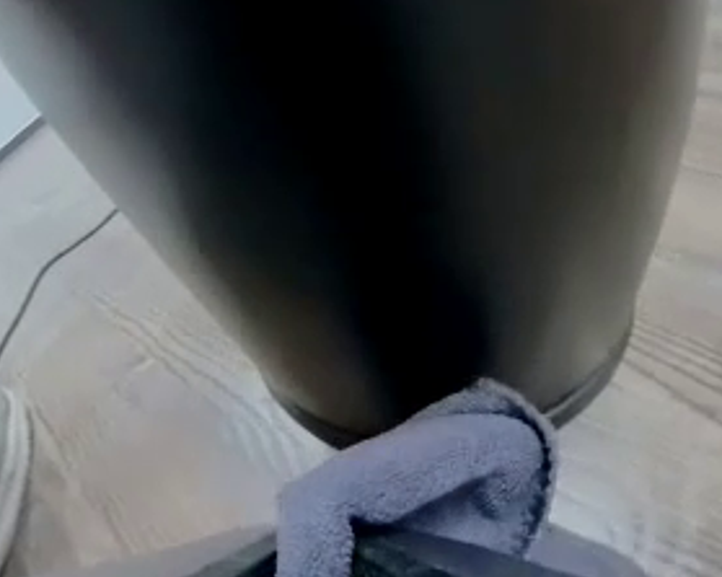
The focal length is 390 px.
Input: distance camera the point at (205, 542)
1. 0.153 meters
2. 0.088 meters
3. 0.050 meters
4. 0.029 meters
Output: 1
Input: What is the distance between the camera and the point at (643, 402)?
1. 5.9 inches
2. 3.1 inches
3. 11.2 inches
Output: 1
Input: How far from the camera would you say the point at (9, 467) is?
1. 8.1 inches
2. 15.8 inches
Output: 1
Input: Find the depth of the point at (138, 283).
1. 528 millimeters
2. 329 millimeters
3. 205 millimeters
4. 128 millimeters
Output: 2
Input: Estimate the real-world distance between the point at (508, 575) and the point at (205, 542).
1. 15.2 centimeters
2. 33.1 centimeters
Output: 1
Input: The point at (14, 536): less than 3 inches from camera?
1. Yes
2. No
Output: 2
